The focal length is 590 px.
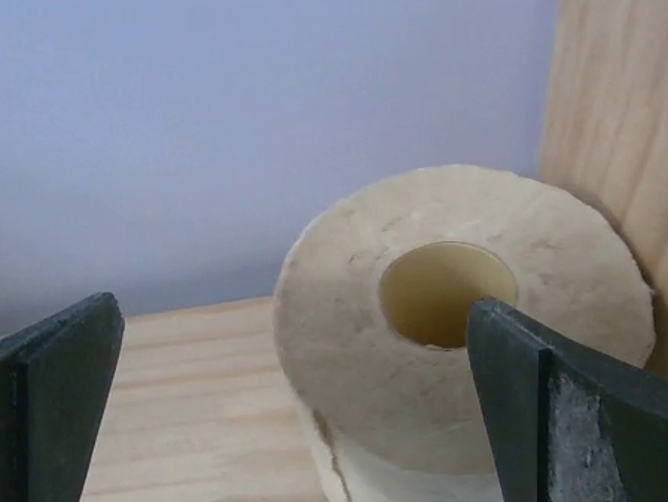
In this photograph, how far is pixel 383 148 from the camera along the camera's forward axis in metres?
0.270

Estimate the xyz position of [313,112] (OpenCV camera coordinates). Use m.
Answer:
(-0.009, -0.060, 0.254)

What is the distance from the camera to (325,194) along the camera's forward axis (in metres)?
0.289

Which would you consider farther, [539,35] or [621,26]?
[539,35]

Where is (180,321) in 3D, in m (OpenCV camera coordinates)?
(-0.087, 0.040, 0.330)

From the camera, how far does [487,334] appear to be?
0.137 meters

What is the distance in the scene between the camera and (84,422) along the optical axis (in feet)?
0.401

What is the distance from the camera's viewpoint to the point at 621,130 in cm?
17.2

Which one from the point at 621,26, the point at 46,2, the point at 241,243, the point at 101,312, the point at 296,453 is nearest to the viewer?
the point at 101,312

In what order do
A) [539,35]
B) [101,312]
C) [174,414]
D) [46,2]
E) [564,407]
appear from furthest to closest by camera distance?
[174,414], [539,35], [46,2], [101,312], [564,407]

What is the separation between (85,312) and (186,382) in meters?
0.188

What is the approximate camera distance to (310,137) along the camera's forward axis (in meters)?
0.263

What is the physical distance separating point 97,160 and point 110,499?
15.6 centimetres

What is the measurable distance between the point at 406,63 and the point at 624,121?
0.096m

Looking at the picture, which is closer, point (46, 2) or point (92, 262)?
point (46, 2)

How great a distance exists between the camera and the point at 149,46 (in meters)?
0.225

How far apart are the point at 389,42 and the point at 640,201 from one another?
114 mm

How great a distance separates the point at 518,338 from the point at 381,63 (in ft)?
0.505

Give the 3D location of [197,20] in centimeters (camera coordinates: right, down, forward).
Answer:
(-5.2, -8.8, 21.9)

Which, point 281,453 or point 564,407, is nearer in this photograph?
point 564,407

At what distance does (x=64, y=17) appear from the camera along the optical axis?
0.214m

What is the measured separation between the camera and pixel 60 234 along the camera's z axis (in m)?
0.296

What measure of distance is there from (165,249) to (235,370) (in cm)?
7.4
